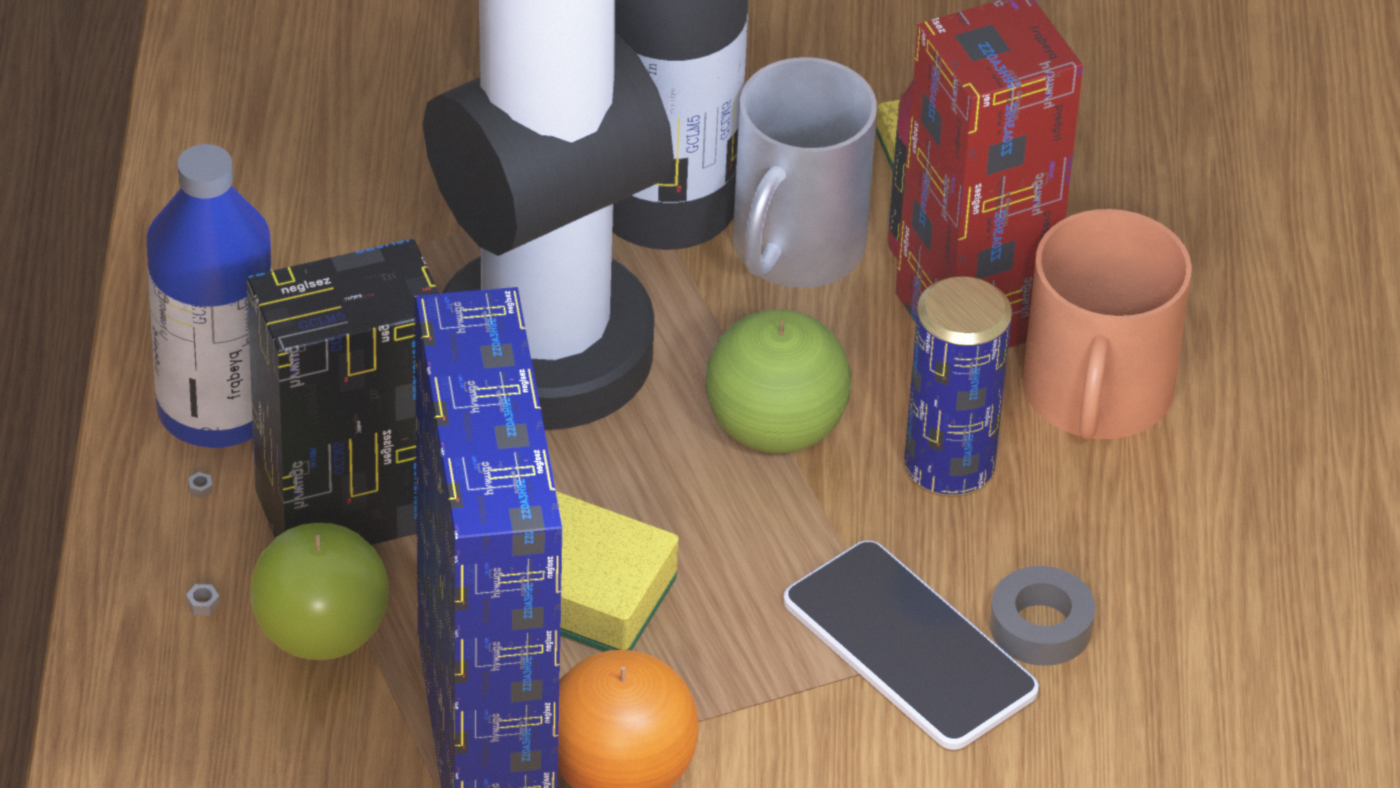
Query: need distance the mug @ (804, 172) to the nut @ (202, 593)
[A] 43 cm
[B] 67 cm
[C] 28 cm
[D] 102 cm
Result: [A]
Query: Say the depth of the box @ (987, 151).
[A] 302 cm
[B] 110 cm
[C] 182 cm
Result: [A]
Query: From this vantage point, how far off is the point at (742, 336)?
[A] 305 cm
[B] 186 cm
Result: [A]
